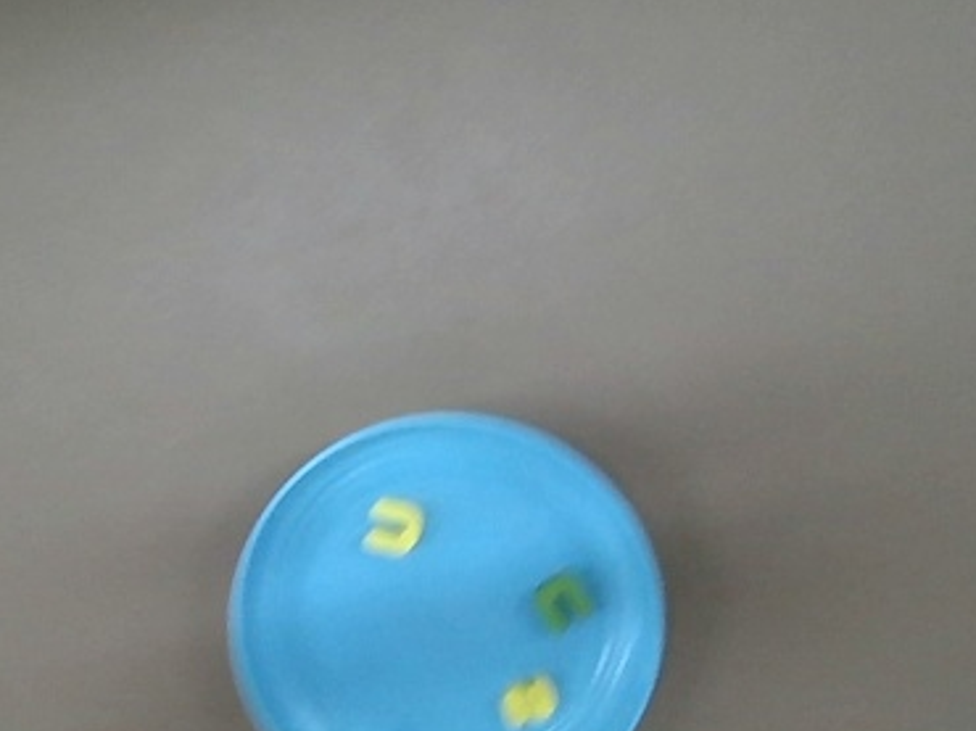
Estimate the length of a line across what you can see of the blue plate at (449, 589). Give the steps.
True size ≈ 20.0 cm
Opposite edges: (230, 624), (663, 624)
Size in pixels = 663 - 230 = 433 px
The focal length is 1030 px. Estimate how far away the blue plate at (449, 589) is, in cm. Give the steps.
Depth = focal length · true size / size in pixels = 1030 · 20.0 / 433 = 47.6 cm
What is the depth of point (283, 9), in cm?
47.4
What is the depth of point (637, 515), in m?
0.485
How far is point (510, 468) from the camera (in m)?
0.478
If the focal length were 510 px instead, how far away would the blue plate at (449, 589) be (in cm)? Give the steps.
Depth = focal length · true size / size in pixels = 510 · 20.0 / 433 = 23.6 cm
